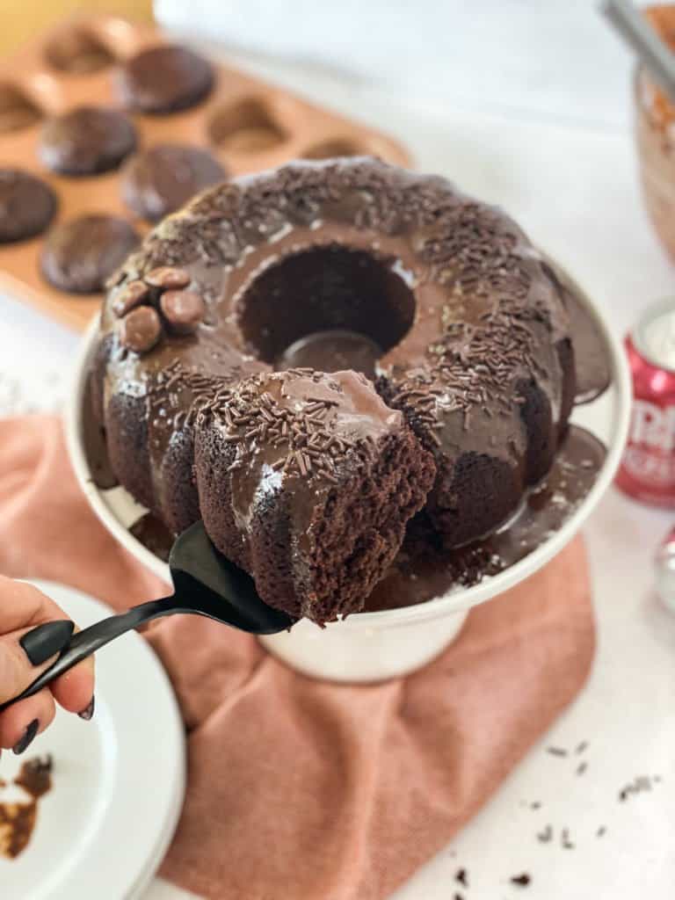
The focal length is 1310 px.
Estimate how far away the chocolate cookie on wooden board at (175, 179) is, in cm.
83.9
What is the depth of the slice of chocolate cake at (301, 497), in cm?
49.3
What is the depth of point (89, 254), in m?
0.800
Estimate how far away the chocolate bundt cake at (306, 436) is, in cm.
56.3
